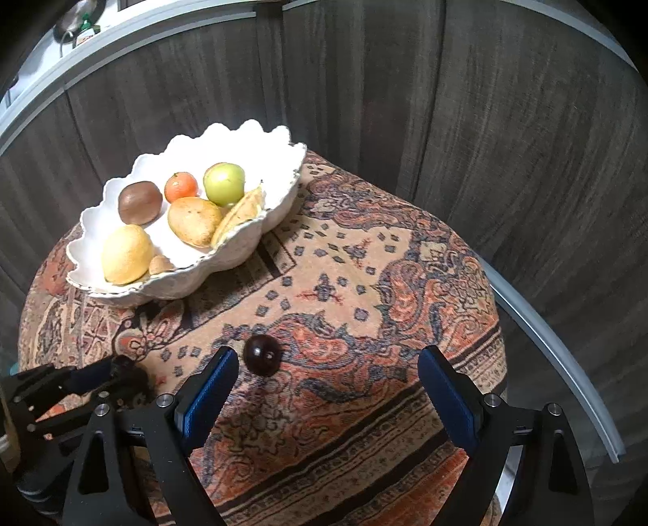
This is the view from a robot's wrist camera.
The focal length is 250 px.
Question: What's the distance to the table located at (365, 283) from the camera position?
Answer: Approximately 20.1 cm.

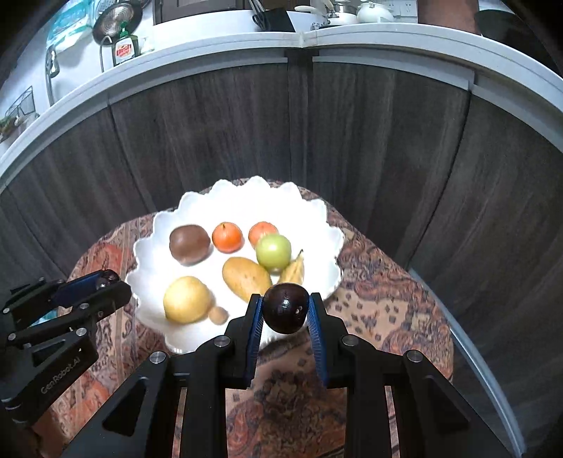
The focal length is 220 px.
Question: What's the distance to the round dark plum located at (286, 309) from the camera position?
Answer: Approximately 10.7 cm.

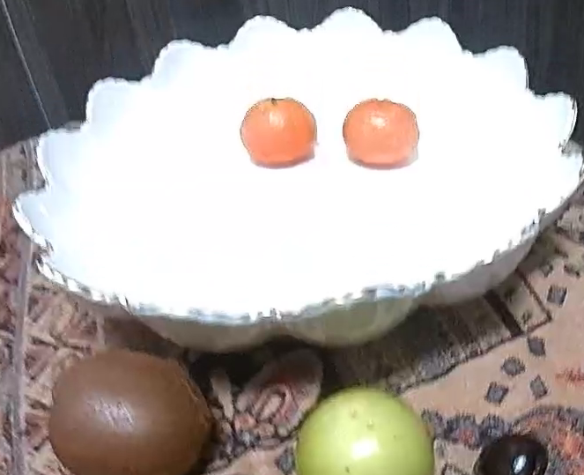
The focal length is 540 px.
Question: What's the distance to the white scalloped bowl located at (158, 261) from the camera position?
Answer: Approximately 28.4 cm.

